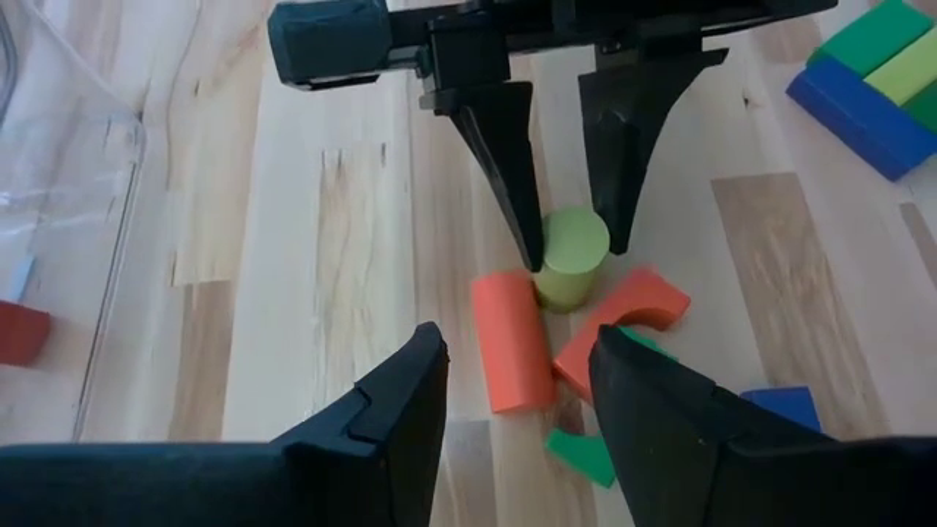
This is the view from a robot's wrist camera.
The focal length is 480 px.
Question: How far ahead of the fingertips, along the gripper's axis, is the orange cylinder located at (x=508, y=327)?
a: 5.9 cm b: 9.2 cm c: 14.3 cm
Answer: b: 9.2 cm

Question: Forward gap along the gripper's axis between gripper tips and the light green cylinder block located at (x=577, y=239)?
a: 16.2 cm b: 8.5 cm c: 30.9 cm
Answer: b: 8.5 cm

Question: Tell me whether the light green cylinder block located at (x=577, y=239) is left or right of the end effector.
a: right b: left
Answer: a: right

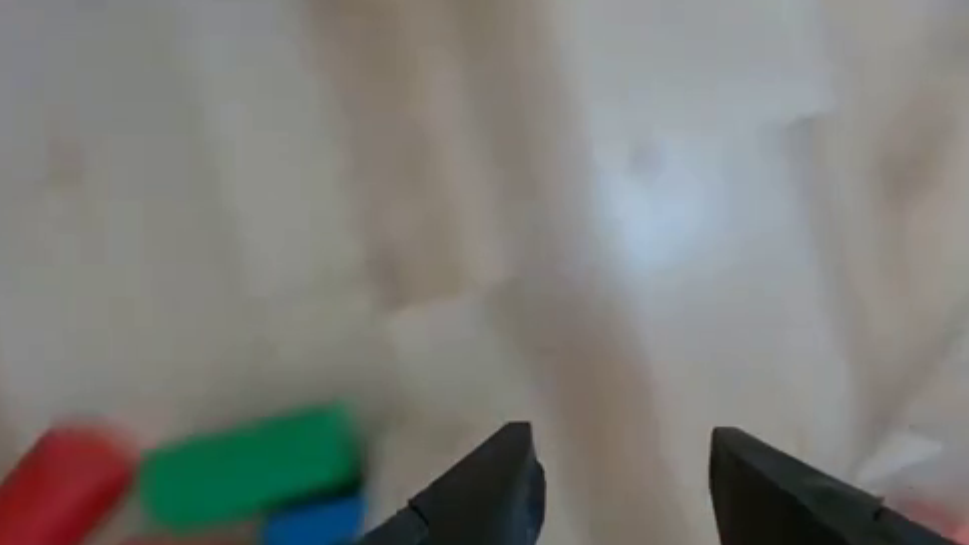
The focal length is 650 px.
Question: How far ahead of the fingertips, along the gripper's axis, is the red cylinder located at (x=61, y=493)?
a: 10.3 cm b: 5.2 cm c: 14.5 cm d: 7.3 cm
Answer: d: 7.3 cm

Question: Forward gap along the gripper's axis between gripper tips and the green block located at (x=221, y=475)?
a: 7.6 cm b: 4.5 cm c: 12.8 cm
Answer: a: 7.6 cm

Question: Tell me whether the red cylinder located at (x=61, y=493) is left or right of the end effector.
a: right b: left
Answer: b: left

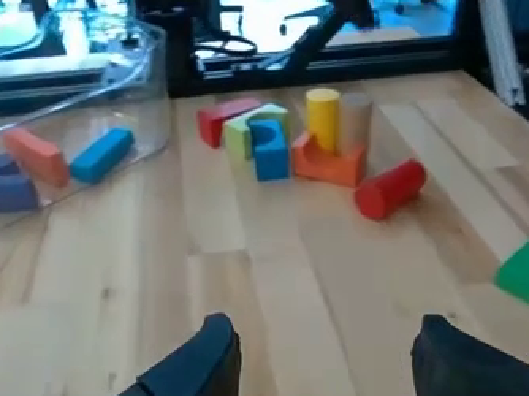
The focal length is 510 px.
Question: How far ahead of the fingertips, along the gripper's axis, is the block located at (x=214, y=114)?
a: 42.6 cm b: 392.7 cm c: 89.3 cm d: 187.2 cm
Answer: a: 42.6 cm

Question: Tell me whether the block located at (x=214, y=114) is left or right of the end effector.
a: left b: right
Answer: a: left

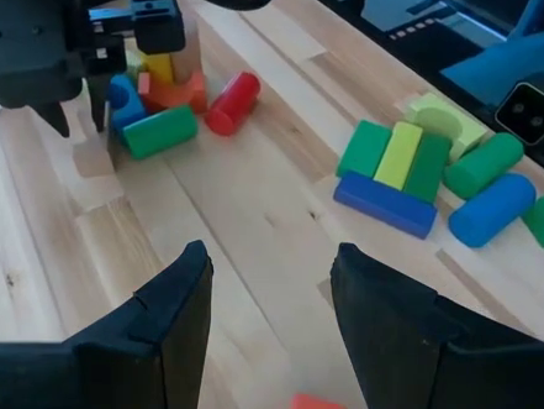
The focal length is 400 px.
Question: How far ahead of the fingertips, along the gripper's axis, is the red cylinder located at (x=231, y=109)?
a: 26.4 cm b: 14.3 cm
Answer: a: 26.4 cm

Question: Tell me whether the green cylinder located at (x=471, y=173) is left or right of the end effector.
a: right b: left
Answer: a: right

